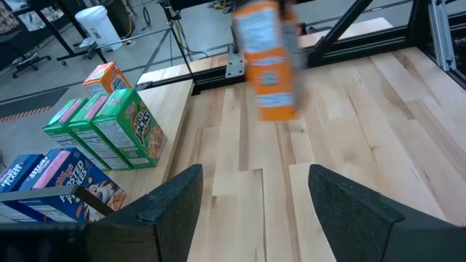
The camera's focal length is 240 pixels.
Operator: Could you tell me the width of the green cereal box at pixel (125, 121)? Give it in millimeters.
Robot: 79 millimeters
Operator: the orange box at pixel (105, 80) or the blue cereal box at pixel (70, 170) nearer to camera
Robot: the blue cereal box
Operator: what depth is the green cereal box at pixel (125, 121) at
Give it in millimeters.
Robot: About 354 millimeters.
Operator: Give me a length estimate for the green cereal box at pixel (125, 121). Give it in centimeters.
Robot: That's around 12.7 centimeters.
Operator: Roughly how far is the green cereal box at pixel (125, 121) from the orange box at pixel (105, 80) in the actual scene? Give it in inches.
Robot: Somewhere around 6.2 inches.
